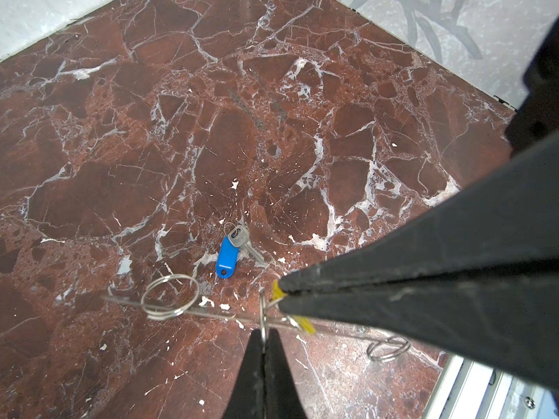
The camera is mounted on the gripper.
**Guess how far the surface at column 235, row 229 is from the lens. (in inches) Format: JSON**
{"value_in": 11.2}

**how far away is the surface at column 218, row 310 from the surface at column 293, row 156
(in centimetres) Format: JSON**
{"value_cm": 21.0}

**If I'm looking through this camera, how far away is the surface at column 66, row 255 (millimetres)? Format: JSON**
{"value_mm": 257}

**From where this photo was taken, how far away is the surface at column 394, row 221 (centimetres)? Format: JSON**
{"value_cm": 31.9}

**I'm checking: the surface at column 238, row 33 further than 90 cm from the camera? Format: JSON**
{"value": false}

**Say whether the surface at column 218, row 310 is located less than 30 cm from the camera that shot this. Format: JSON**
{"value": true}

